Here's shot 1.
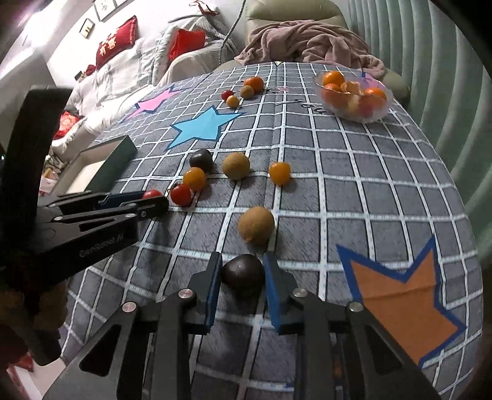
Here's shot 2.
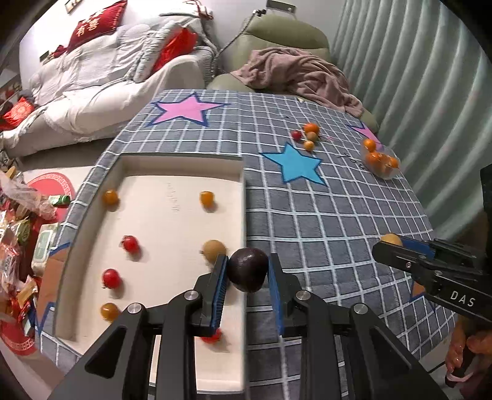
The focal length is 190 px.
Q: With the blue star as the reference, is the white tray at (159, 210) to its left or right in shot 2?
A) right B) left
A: B
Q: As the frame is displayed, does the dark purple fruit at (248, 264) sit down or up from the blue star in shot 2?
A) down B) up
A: A
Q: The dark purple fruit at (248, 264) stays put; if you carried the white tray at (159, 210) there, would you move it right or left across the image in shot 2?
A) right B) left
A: A
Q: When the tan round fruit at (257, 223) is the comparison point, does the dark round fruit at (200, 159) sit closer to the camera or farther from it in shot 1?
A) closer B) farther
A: B
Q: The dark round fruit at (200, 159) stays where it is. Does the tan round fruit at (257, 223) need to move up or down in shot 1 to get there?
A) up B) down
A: A
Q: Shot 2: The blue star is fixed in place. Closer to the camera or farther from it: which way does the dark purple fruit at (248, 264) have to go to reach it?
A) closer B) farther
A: B
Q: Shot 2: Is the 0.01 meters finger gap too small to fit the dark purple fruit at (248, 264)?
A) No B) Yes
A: B
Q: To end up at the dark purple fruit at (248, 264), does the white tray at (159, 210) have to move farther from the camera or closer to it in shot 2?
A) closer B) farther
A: A
